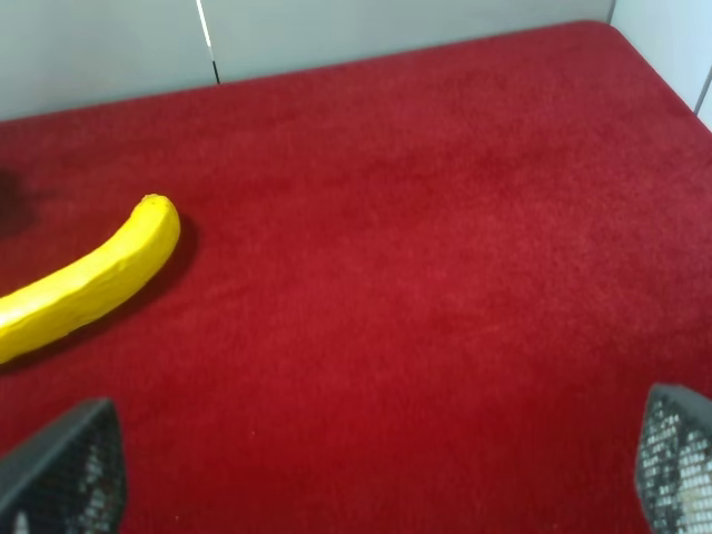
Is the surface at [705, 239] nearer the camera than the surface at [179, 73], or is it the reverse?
The surface at [705, 239]
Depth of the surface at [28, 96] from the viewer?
0.623 metres
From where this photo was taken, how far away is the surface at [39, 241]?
0.514 metres
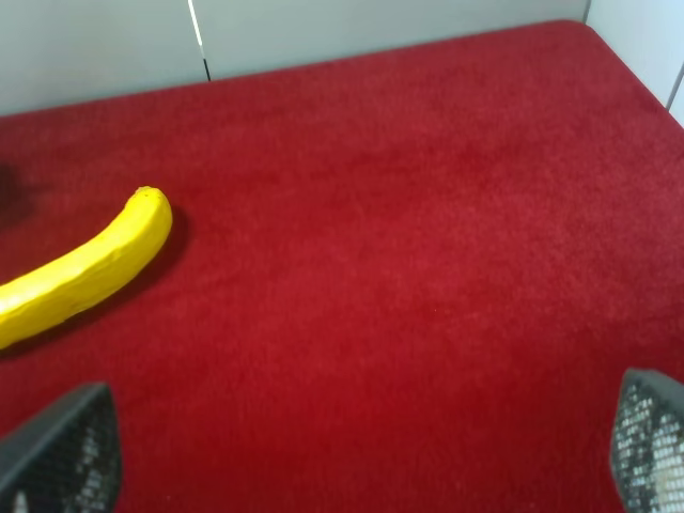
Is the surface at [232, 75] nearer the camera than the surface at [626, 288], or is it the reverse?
The surface at [626, 288]
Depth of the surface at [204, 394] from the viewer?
0.412 metres
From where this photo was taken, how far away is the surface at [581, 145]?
0.542 metres
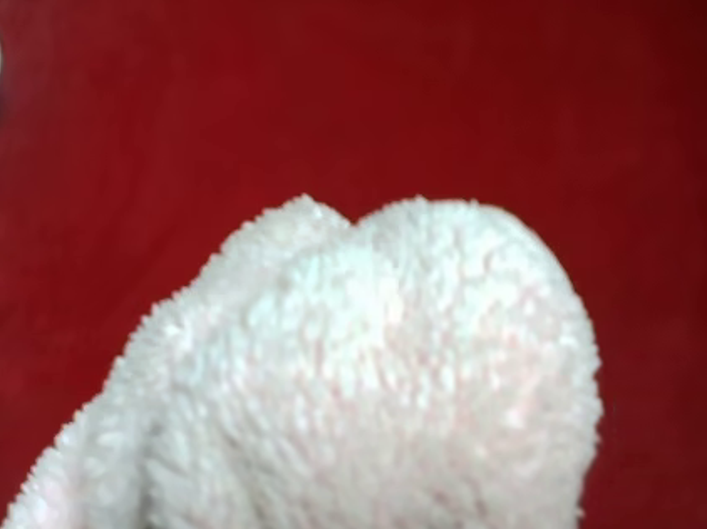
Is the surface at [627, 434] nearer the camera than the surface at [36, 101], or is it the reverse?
The surface at [36, 101]
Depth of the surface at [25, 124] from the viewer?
0.301 metres
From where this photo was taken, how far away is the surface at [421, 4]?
0.328 metres
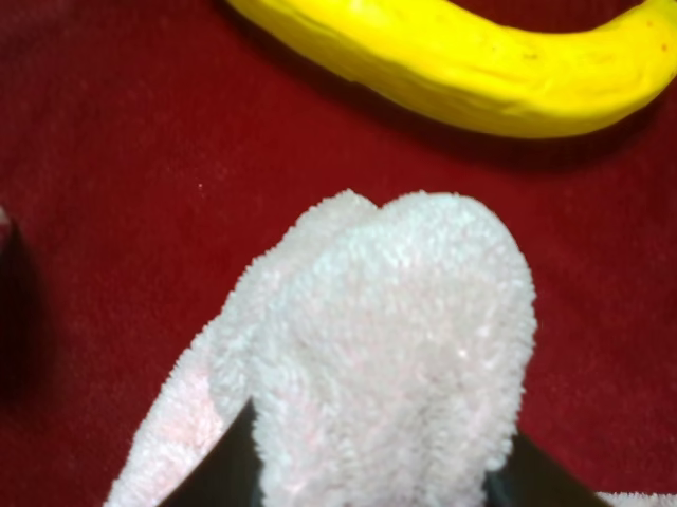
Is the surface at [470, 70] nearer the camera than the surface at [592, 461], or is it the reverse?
The surface at [470, 70]
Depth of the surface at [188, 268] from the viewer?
0.225 metres
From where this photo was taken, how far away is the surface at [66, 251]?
0.218 metres
